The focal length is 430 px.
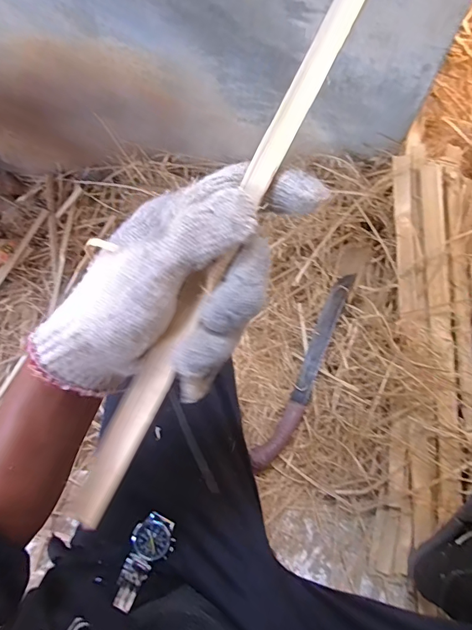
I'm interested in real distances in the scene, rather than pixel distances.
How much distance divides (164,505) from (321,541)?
440 mm

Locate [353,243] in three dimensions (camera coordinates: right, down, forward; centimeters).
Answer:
(24.9, -15.1, 91.7)

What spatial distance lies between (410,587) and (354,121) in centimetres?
86.5

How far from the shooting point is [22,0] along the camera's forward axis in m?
0.690

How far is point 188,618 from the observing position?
37.7 centimetres

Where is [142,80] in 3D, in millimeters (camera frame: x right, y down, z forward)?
(-178, -448, 826)

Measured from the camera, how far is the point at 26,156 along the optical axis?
1052 millimetres

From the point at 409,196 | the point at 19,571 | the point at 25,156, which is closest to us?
the point at 19,571

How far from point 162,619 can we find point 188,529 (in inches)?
3.19

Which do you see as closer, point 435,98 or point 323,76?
point 323,76

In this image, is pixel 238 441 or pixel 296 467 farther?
pixel 296 467

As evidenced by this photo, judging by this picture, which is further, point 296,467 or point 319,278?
point 319,278

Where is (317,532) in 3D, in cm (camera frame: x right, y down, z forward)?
(14.6, 38.7, 77.3)

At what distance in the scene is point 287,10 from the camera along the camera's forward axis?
681mm

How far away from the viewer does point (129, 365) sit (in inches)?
9.42

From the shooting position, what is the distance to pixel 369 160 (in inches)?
37.26

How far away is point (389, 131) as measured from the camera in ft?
2.950

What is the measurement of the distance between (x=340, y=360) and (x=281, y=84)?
0.529 m

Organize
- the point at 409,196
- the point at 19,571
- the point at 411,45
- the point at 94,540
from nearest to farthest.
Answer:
the point at 19,571
the point at 94,540
the point at 411,45
the point at 409,196

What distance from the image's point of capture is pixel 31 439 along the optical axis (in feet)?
0.908

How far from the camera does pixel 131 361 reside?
0.775 ft

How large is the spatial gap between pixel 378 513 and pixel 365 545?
5.9 centimetres

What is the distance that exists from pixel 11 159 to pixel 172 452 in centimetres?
92.3
